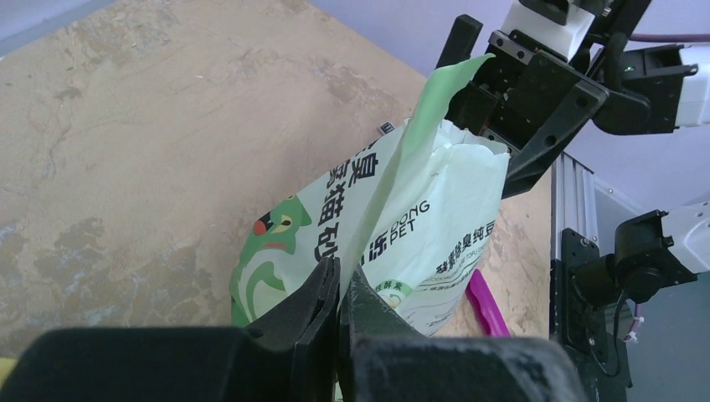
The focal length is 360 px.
**Question:** How far is point 404,102 from me, looking through this camera (inches)?
**Answer:** 23.4

**Question:** How far is point 331,285 from me, looking through this camera (inches)?
**Answer:** 4.2

**Question:** How far is point 413,215 from me, looking through this camera (inches)?
**Answer:** 7.4

**Question:** How far is point 110,51 from me, looking through this camera (inches)?
**Answer:** 16.3

**Question:** How far is point 28,126 from me, looking through this camera (inches)?
**Answer:** 13.3

